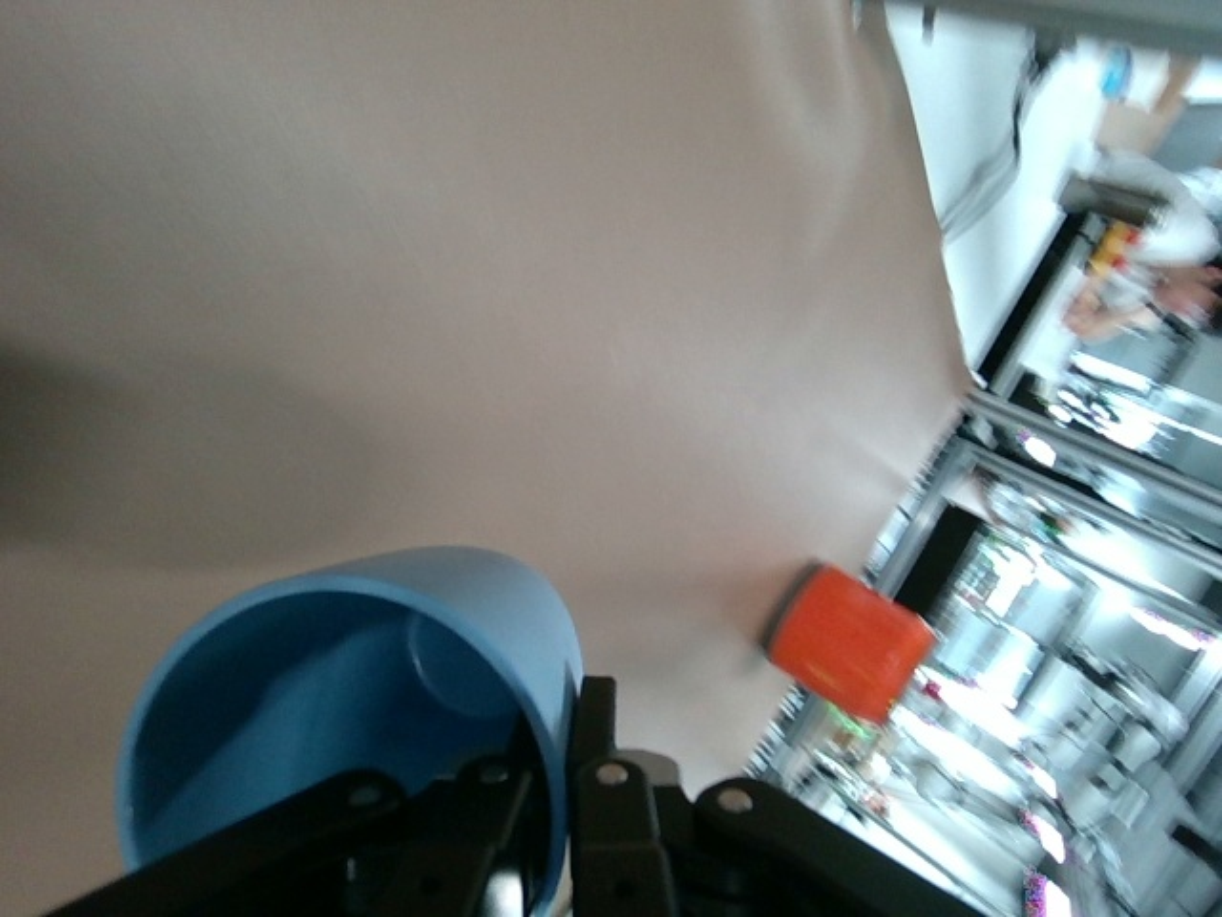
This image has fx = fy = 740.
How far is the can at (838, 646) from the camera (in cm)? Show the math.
Physical span ≈ 17.6 cm
Edges: (811, 691), (873, 590)
Span in pixels = √((873 − 811)² + (691 − 590)²) = 119 px
Distance from the camera = focal length × physical span ÷ span in pixels = 740 × 17.6 ÷ 119 = 109.4 cm
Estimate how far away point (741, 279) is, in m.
0.53
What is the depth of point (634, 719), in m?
0.82
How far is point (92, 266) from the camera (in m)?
0.21
